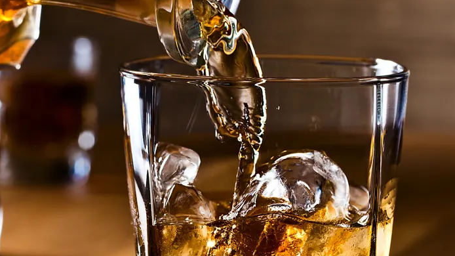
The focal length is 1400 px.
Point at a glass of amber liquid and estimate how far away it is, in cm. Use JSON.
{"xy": [263, 222], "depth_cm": 40.1}
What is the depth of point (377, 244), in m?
0.412
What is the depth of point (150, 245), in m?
0.409
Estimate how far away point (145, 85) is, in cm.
39.9
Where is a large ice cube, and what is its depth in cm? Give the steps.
Position in the image: (298, 188)
Edges: (240, 195), (348, 187)
Span in pixels = √((348 − 240)² + (195 − 187)²) = 108 px
True span ≈ 3.1 cm
Depth = focal length × true span ÷ span in pixels = 1400 × 3.1 ÷ 108 = 40.2 cm
